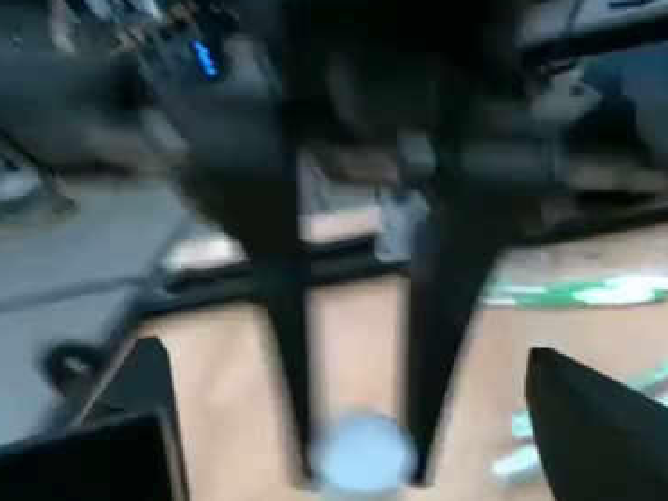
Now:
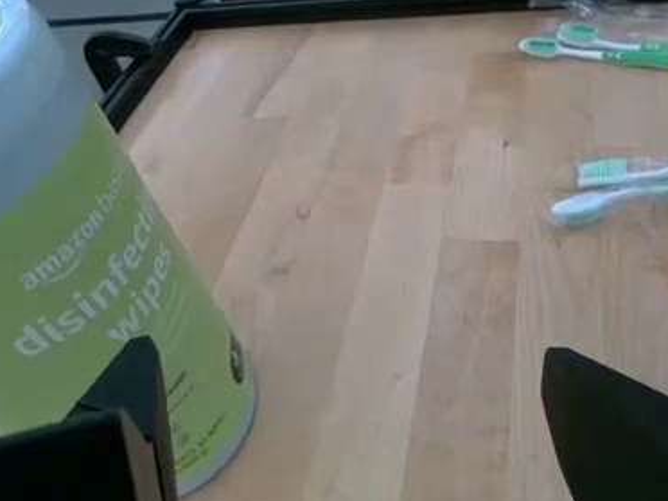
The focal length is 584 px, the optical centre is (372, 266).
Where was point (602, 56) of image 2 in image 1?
[514, 302]
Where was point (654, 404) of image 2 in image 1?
on the gripper
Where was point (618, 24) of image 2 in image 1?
[521, 270]
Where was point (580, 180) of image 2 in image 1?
[515, 433]
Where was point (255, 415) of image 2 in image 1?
out of view
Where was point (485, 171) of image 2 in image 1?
hidden
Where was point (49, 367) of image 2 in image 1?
out of view
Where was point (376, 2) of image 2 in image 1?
[308, 277]
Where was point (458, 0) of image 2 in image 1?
[381, 266]
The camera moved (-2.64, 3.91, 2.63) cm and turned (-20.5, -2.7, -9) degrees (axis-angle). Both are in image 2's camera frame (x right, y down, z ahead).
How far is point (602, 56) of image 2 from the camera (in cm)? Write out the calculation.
Match in image 1: (514, 302)
Lens distortion: small
With the camera's turn undone = (514, 302) rotated by (20.5, 2.7, 9) degrees = (559, 114)
Shift in y = 114 - 56 = 58 px
Pixels from centre = 114 - 266 = -152 px
Depth = (focal length * move down - pixels from centre * move ahead) / shift = (584 * 3.91 - (-152) * 2.63) / 58 = (2283.44 - (-399.76)) / 58 = 2683.2 / 58 = 46.3 cm
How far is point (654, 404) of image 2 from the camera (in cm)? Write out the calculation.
Match in image 1: it moves with the camera, so can't triangulate
Depth ≈ 7.7 cm
